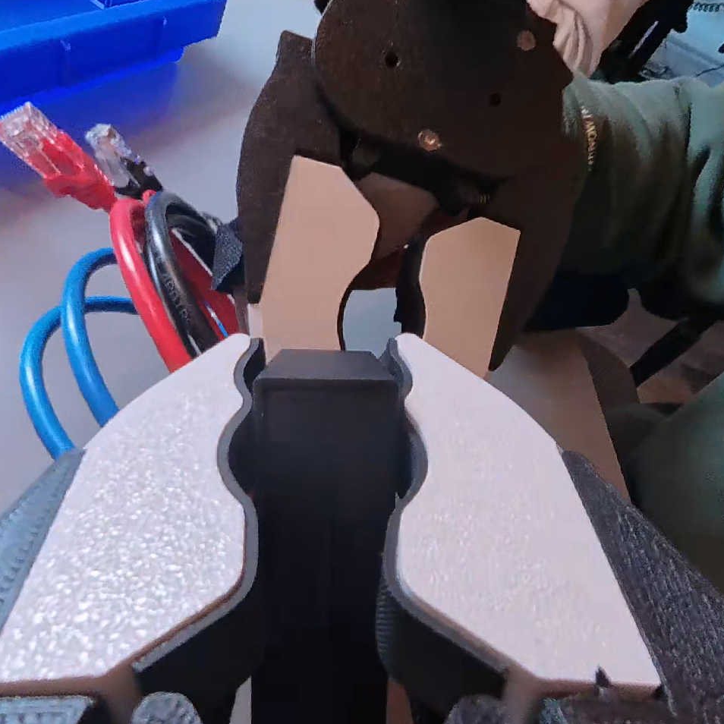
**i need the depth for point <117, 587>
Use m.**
0.069

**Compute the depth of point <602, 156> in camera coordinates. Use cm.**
34.5

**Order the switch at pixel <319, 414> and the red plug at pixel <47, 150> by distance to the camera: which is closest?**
switch

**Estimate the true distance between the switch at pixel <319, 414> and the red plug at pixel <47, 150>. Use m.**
0.130

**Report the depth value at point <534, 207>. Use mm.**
178

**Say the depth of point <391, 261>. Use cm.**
21.5

